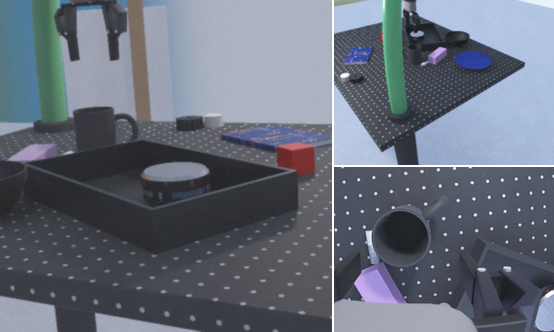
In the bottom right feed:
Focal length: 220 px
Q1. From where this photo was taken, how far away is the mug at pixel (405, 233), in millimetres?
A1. 312 millimetres

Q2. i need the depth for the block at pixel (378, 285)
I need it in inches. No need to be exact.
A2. 12 inches

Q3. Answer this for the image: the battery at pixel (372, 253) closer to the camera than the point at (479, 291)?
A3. Nope

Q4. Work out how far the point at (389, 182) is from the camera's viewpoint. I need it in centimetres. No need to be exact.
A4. 30 centimetres

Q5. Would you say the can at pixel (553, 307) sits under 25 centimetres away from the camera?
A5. Nope

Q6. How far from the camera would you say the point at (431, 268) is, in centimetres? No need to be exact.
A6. 33 centimetres

